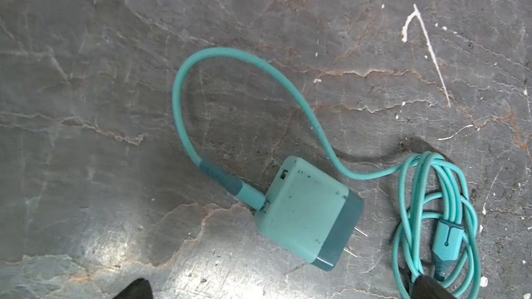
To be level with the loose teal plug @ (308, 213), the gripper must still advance 1.7 inches.
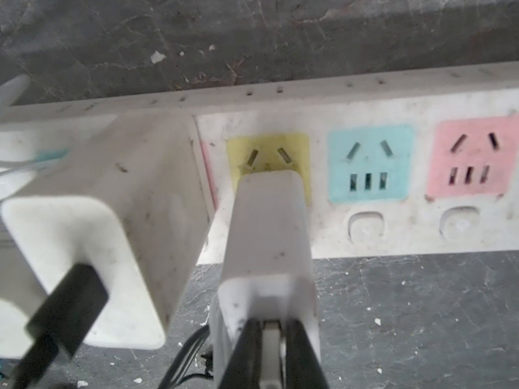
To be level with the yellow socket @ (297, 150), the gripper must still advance 2.0 inches.
